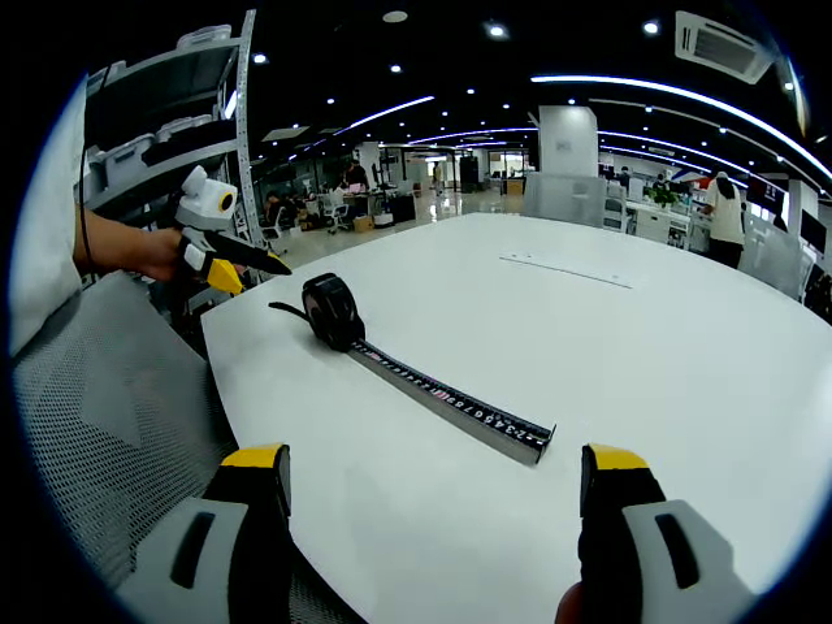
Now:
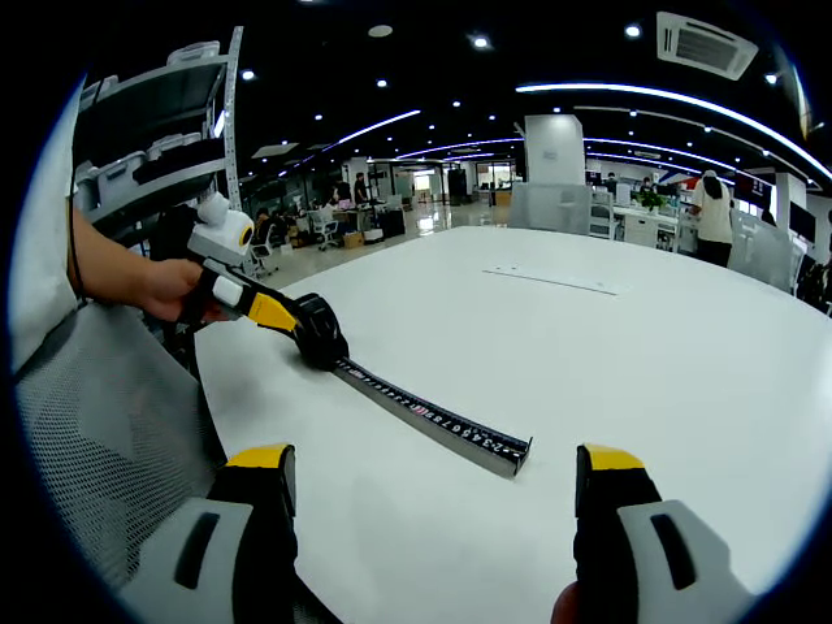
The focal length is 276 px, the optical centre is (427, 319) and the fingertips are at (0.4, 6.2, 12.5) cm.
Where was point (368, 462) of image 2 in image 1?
[386, 447]
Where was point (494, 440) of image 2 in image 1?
[517, 426]
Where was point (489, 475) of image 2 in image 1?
[510, 462]
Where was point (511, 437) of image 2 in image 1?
[534, 424]
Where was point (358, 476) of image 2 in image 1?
[372, 463]
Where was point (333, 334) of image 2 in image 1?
[350, 316]
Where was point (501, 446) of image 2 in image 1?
[524, 433]
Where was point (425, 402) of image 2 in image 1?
[446, 386]
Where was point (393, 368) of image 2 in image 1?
[411, 351]
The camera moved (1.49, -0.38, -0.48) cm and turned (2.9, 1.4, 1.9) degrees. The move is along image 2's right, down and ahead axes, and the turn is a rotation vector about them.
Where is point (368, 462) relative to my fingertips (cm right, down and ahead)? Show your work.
Match in image 1: (386, 447)
Lens distortion: too large to triangulate
Depth ≈ 20.4 cm
Right of the camera ≈ -4.9 cm
Down from the camera ≈ 11.9 cm
Offset = (right, down, depth) - fingertips = (-4.9, 11.9, 20.4) - (0.4, 6.2, 12.5) = (-5.3, 5.7, 7.9) cm
Would closing now pinch that exact spot? no
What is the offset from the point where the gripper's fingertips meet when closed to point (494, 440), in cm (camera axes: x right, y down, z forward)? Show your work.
Match in image 1: (517, 426)
Lens distortion: too large to triangulate
Depth ≈ 19.6 cm
Right of the camera ≈ 5.3 cm
Down from the camera ≈ 9.4 cm
Offset = (right, down, depth) - fingertips = (5.3, 9.4, 19.6) - (0.4, 6.2, 12.5) = (4.9, 3.2, 7.1) cm
Would closing now pinch that exact spot? no
